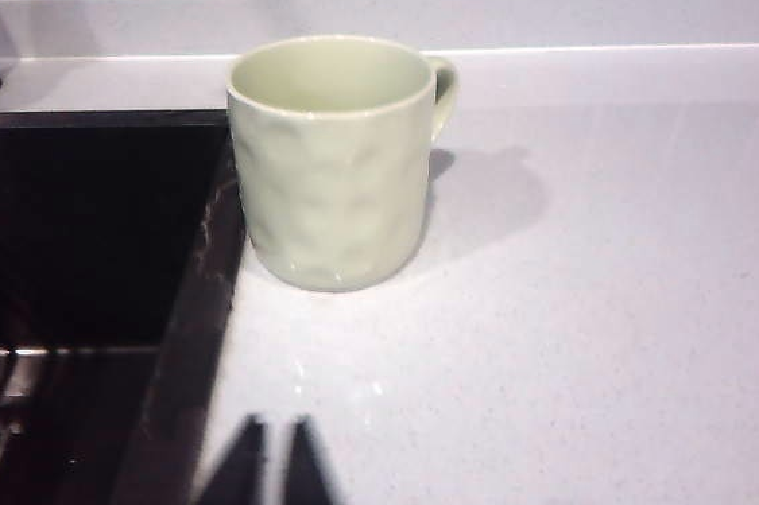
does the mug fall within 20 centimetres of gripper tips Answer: yes
